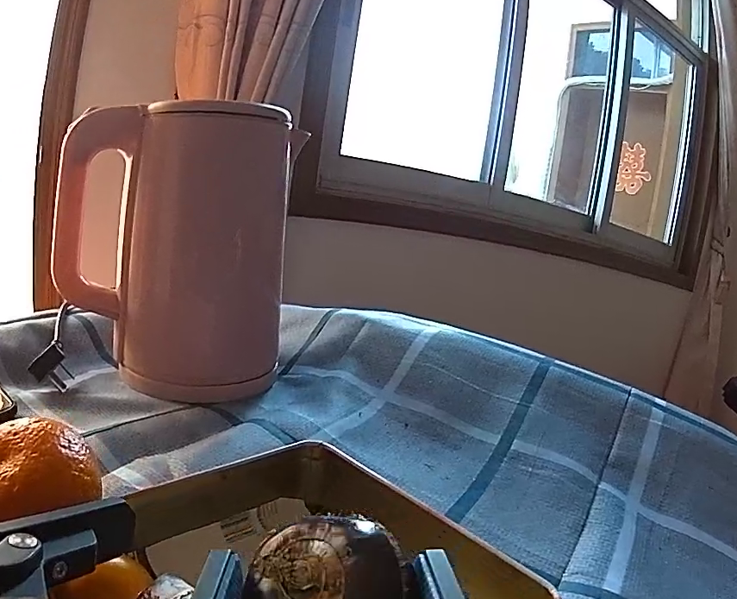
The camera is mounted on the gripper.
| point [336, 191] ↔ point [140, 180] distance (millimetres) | 879 |
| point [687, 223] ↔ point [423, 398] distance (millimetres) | 2121 |
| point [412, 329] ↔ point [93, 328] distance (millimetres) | 290 |
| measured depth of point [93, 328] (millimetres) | 440 |
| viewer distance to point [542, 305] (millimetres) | 1611 |
